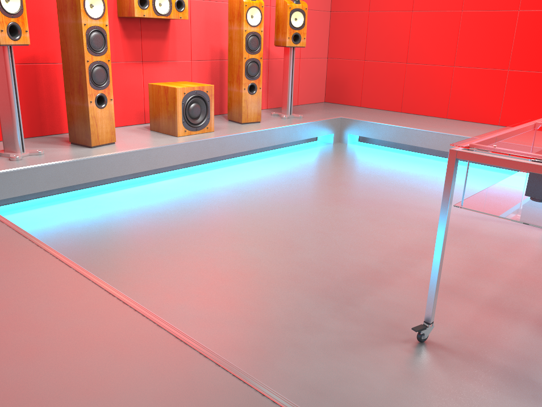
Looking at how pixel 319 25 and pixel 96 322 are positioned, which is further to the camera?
pixel 319 25

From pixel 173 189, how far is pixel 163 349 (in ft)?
7.11

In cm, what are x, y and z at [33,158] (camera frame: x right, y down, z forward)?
(-141, -27, 297)

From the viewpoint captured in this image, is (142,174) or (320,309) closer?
(320,309)

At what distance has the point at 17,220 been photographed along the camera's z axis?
2.70 metres

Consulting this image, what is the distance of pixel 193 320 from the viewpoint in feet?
5.98

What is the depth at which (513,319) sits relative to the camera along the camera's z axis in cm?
191

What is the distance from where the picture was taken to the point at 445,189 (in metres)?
1.58

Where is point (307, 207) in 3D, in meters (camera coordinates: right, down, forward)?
(0.22, 0.03, 3.06)

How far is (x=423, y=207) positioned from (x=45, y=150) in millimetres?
2402

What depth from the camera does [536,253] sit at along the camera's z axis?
2.52m

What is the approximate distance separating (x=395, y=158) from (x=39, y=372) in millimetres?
3696

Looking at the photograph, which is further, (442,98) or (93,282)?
(442,98)

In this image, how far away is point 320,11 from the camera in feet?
18.1

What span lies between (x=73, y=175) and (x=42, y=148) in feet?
1.39

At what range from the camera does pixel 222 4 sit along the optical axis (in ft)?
14.7

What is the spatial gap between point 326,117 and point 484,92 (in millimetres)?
1473

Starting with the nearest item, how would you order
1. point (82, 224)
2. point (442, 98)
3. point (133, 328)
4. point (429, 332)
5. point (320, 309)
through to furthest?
1. point (133, 328)
2. point (429, 332)
3. point (320, 309)
4. point (82, 224)
5. point (442, 98)

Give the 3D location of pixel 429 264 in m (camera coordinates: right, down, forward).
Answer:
(0.73, 0.28, 2.35)

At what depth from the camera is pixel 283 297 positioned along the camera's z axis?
200 cm

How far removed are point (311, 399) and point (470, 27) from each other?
168 inches

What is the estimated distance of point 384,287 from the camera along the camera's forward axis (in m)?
2.11

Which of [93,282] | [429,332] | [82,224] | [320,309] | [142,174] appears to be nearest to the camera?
[93,282]
